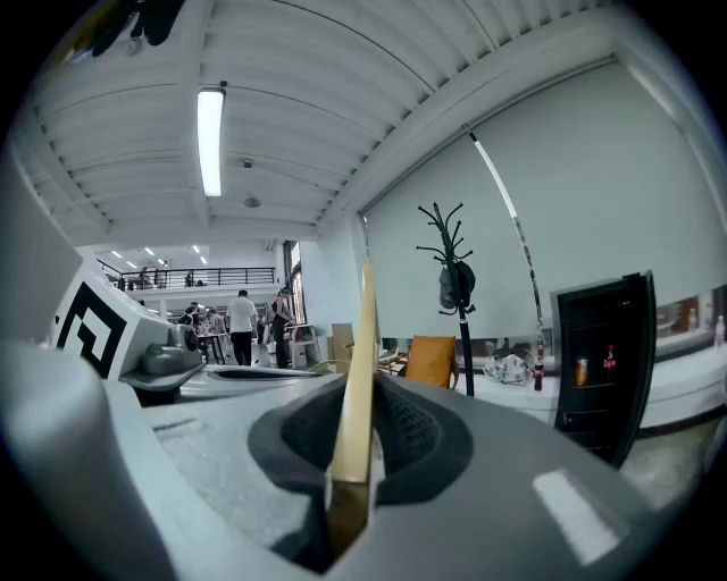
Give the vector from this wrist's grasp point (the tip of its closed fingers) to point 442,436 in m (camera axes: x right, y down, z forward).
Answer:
(0.035, 0.001, -0.058)

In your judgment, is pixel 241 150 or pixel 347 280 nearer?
pixel 241 150

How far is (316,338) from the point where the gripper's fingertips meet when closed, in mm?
3201

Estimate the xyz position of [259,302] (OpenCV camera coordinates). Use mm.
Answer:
(-2643, 327, 3906)

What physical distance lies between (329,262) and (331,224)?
0.68 meters

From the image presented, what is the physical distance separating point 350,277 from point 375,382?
7.688 ft

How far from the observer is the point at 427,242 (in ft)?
5.36

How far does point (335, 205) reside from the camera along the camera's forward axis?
2.53m

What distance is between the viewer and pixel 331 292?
2961 mm

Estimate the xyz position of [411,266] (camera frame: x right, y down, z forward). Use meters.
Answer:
(0.506, -0.253, 1.815)

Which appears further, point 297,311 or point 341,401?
point 297,311

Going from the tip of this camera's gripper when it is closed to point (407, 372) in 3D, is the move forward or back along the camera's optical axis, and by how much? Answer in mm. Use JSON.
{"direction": "forward", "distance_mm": 1265}

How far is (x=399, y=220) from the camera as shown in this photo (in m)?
1.92

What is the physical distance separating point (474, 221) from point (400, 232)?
849 millimetres

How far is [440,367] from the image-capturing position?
3.952ft

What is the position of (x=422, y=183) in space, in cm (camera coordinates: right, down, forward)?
(61.1, -114.2, 162.3)

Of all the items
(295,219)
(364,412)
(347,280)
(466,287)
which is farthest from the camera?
(295,219)

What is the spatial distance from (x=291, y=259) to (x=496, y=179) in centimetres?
429.9

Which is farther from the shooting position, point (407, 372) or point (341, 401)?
point (407, 372)

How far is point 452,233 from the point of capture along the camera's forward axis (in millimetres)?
1409

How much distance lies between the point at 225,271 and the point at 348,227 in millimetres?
3491

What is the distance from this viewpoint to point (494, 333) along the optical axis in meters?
1.14

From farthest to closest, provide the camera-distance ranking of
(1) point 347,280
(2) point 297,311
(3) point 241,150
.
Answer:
(2) point 297,311, (1) point 347,280, (3) point 241,150

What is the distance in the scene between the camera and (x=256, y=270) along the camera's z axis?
12.964 ft

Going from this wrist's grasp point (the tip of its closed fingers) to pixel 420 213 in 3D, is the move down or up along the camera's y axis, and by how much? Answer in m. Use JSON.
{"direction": "up", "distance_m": 0.848}

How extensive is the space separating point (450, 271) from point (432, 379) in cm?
83.1

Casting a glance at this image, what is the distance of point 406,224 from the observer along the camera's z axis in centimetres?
184.1
